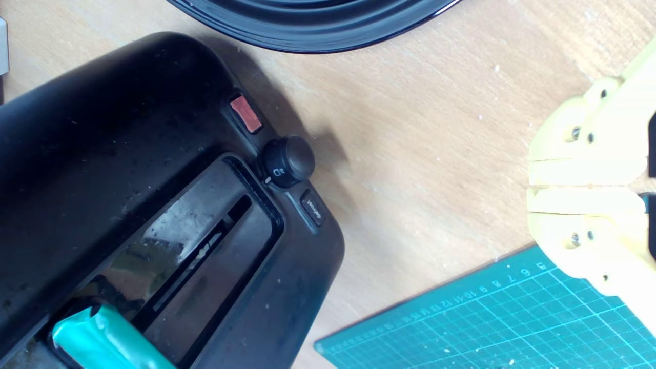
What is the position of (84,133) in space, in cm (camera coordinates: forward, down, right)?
(19.7, -3.1, -12.0)

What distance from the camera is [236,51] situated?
1.028ft

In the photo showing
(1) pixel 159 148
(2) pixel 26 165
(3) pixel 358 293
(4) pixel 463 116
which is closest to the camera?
(2) pixel 26 165

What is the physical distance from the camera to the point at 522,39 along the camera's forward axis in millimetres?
226

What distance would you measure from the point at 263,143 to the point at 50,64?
321mm

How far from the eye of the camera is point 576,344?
1.114 ft

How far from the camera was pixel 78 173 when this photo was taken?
0.186 metres

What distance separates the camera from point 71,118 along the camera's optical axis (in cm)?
19.7

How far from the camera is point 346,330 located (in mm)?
486

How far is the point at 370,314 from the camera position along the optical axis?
0.448 metres

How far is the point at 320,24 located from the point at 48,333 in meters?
0.224

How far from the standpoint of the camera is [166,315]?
19.9 cm

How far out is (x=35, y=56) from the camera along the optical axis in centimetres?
43.5

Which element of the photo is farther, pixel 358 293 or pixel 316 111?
pixel 358 293

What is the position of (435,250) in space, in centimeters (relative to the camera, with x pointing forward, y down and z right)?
(34.8, 5.2, 10.8)

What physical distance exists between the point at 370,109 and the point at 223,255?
0.155 meters

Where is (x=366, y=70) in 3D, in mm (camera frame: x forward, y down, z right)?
(277, -90, 35)

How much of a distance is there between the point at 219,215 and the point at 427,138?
16.3cm

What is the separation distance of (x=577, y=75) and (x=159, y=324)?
0.273 m

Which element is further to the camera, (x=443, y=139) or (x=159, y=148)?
(x=443, y=139)

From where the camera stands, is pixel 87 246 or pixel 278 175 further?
pixel 278 175

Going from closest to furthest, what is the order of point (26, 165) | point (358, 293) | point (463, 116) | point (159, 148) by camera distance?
1. point (26, 165)
2. point (159, 148)
3. point (463, 116)
4. point (358, 293)

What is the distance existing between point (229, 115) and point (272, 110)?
2.90 inches
